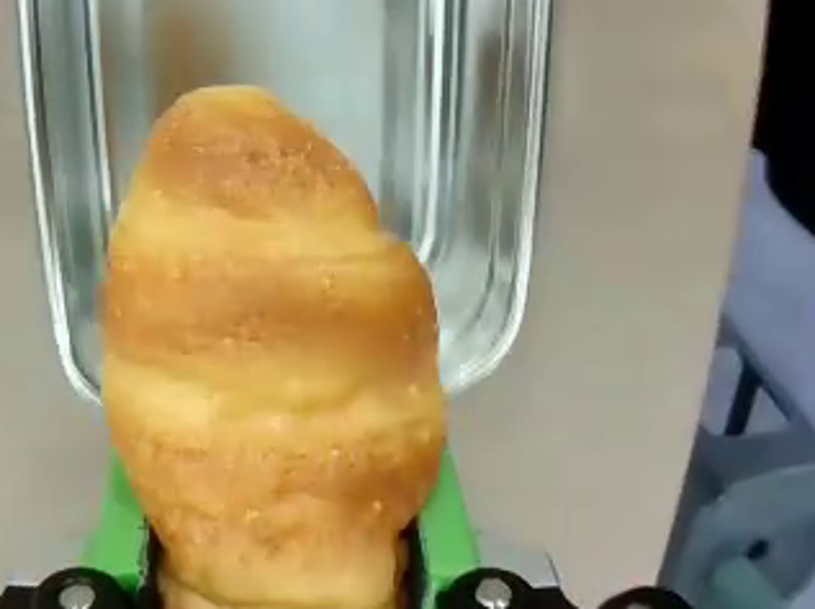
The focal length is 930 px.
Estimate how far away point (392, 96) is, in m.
0.28
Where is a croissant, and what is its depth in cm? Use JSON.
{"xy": [271, 335], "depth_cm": 10.7}
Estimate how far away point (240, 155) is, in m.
0.11
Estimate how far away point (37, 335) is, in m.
0.29
